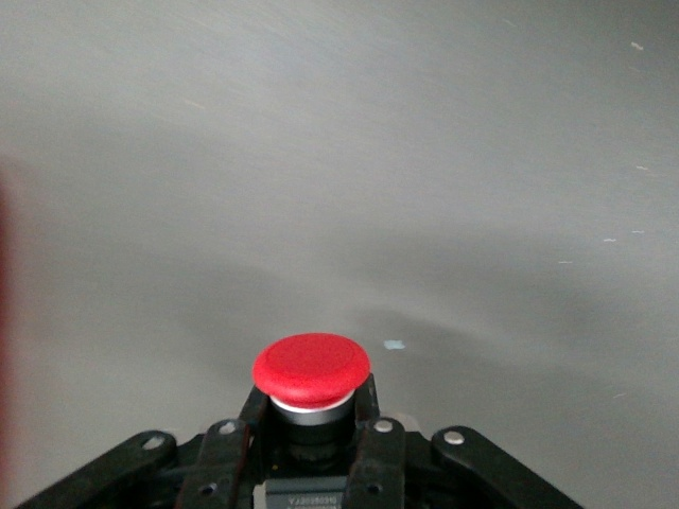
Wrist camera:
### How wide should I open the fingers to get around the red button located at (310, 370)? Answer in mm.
Something like 39mm.

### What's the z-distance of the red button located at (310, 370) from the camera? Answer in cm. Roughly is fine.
Looks like 13cm.

